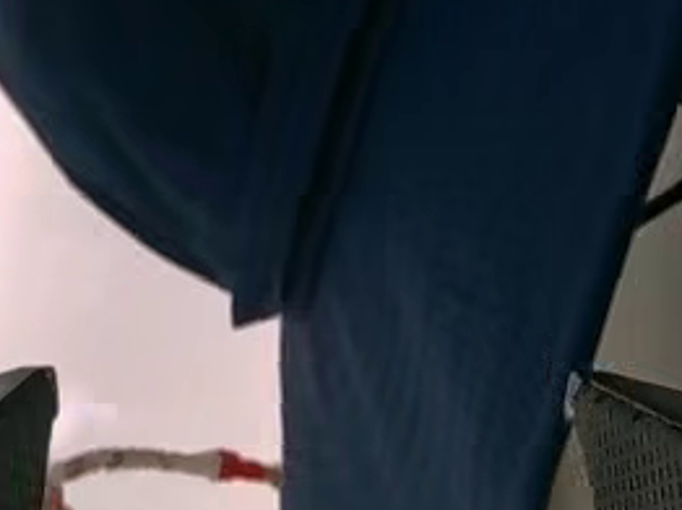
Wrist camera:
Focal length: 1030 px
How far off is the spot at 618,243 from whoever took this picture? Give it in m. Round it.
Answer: 0.14 meters
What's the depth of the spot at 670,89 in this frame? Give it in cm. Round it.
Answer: 15 centimeters
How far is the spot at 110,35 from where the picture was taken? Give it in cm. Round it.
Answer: 26 centimeters
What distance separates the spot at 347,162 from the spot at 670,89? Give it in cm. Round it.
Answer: 11 centimeters
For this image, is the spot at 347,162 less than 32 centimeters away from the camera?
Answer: yes
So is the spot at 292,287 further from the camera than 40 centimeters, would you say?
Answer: no
